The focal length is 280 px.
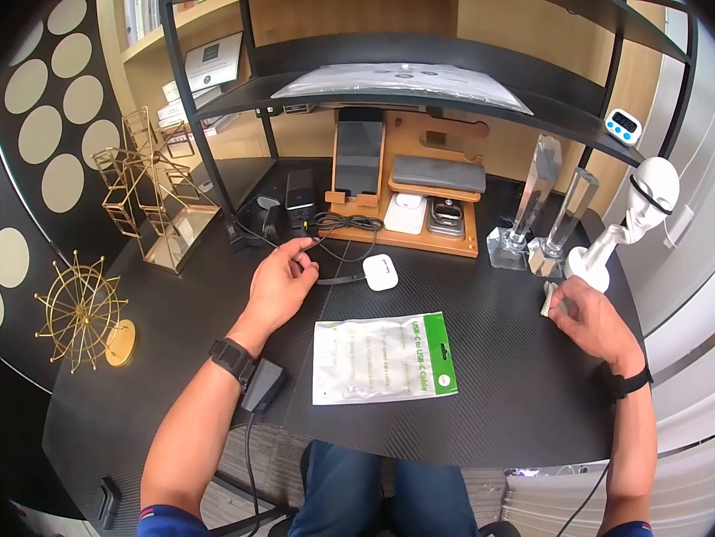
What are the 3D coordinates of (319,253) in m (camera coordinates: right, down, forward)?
(-0.062, -0.024, 0.440)

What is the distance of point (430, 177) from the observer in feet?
1.397

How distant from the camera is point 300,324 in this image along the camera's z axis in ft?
1.221

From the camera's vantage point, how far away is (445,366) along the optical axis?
0.314 m

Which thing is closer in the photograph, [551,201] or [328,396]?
[328,396]

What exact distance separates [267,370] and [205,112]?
0.386 m

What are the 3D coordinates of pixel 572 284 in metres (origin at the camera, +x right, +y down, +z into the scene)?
(0.307, 0.019, 0.305)

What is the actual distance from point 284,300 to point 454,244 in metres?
0.278

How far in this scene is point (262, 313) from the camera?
0.323 metres

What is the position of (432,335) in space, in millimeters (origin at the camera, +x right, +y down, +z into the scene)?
(98, 87, 342)

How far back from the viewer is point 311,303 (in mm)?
387

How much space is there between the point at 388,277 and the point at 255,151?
557 mm

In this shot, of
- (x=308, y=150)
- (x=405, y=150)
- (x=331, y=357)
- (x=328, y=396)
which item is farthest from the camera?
(x=308, y=150)

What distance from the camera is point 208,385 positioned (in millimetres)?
258

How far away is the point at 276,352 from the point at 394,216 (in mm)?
283

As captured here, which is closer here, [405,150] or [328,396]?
[328,396]

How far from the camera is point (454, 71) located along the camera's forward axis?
0.343 metres

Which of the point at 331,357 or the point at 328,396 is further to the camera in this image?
the point at 331,357

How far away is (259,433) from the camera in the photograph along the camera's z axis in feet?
2.887

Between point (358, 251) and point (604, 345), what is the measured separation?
398 mm

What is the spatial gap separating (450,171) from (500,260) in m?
0.170

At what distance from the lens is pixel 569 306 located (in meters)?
0.325

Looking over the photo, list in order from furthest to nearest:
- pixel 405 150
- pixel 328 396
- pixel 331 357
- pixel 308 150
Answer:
pixel 308 150 → pixel 405 150 → pixel 331 357 → pixel 328 396
